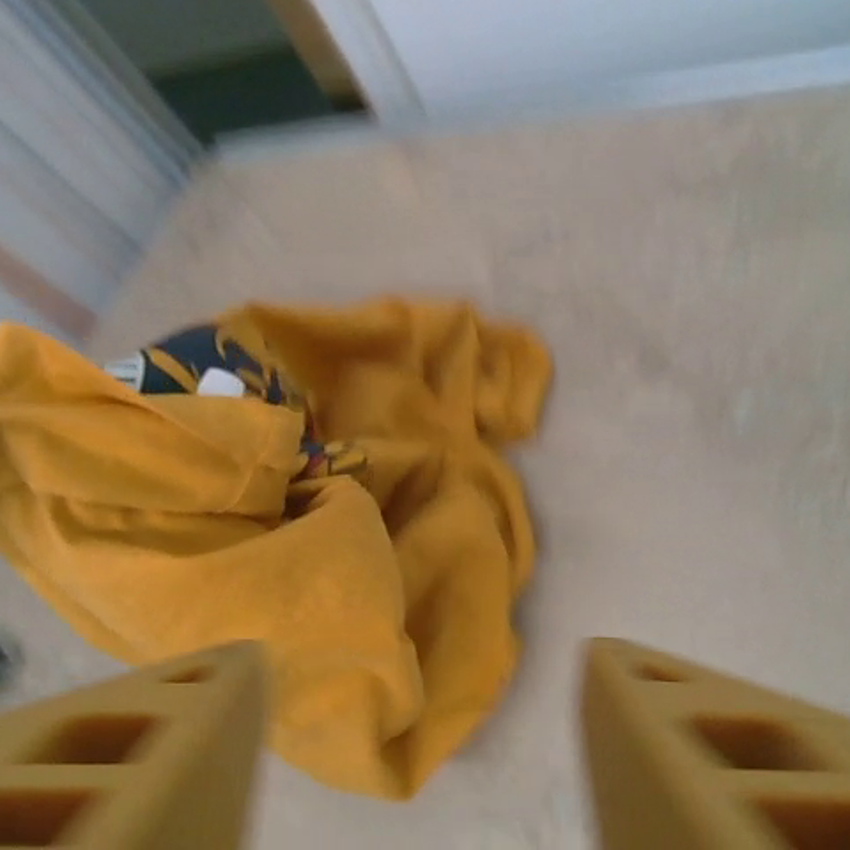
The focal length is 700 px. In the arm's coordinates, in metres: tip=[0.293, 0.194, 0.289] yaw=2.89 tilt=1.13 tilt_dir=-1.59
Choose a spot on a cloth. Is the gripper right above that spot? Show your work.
Cloth: at (335, 517)
Going straight down, the gripper lands at: (702, 832)
Gap right in the picture: about -0.098 m
Gap up in the picture: about 0.100 m
Picture right, in the arm's axes = (cos(yaw), sin(yaw)) = (cos(2.89), sin(2.89)) = (-0.969, 0.249)
Picture up, in the arm's axes = (-sin(yaw), cos(yaw)) = (-0.249, -0.969)
Move = gap right * picture right + gap up * picture up = -0.098 * (-0.969, 0.249) + 0.100 * (-0.249, -0.969) = (0.070, -0.121) m
Goal = tip + move = (0.293, 0.194) + (0.070, -0.121) = (0.363, 0.073) m
Distance to move = sqrt(0.070^2 + (-0.121)^2) = 0.140 m
Lined up (within 0.02 m)? 0.140 >= 0.02, so no
